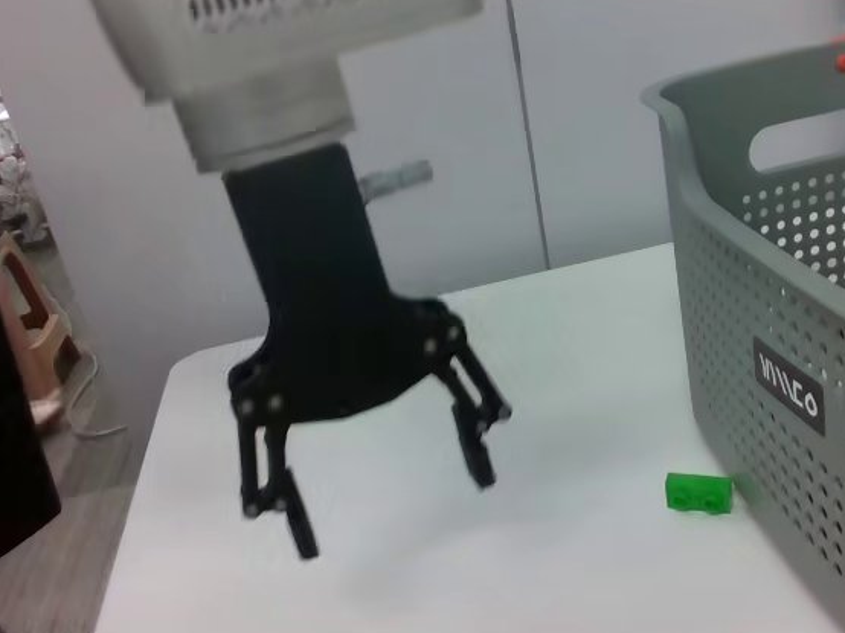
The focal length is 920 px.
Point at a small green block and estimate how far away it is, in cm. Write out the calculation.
Position in the image: (705, 493)
Edge pixels: (666, 491), (732, 496)
Apparent size = √((732 − 666)² + (496 − 491)²) = 66 px
Real size ≈ 3.1 cm
Distance from the camera = focal length × real size ÷ apparent size = 920 × 3.1 ÷ 66 = 43.2 cm
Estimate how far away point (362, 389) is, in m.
0.354
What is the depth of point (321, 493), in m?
0.532
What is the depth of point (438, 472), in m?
0.529
